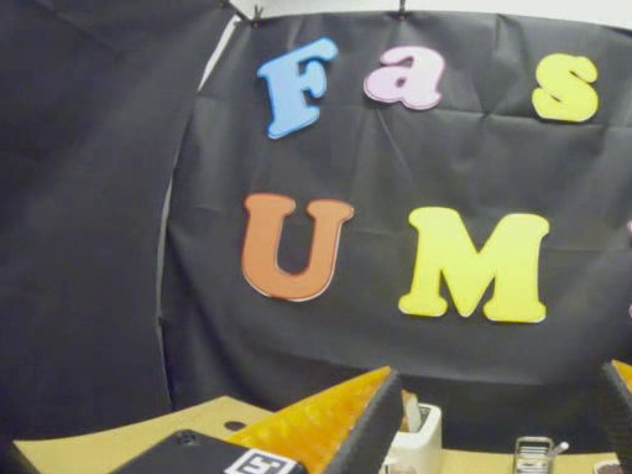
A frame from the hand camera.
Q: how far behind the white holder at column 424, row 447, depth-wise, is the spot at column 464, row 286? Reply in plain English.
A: 31.9 centimeters.
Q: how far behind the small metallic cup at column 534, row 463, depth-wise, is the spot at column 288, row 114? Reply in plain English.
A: 72.9 centimeters.
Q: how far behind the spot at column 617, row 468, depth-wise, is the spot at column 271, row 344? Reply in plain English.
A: 58.6 centimeters.
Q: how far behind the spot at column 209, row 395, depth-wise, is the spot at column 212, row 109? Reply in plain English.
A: 20.9 centimeters.
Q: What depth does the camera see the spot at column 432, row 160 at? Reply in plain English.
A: About 102.1 centimeters.
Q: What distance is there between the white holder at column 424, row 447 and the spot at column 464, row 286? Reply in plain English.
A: About 45.9 centimeters apart.
